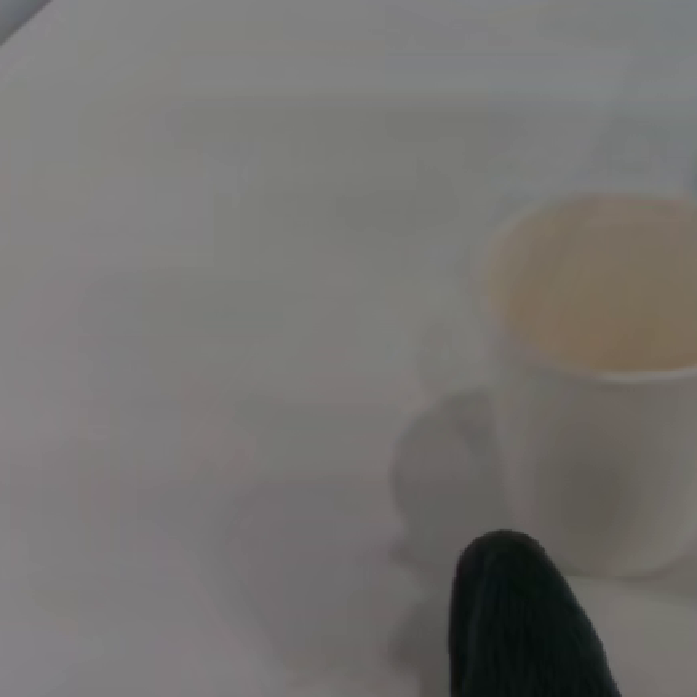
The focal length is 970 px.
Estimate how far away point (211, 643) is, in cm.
24.6
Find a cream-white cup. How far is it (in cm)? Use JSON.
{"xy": [637, 378], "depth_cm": 19.8}
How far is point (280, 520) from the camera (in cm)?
27.5
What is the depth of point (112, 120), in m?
0.464
